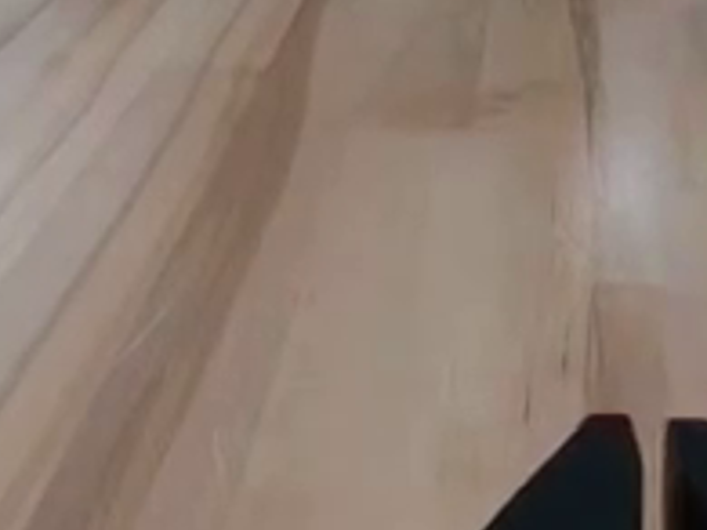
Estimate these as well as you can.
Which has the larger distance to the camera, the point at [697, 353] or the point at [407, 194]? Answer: point at [407, 194]
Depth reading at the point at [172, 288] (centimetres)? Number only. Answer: 39.3
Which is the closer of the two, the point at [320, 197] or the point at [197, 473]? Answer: point at [197, 473]
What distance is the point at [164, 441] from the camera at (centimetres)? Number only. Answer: 33.0
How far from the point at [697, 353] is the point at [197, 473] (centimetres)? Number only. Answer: 15.5
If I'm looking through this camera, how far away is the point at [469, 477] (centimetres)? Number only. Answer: 31.3
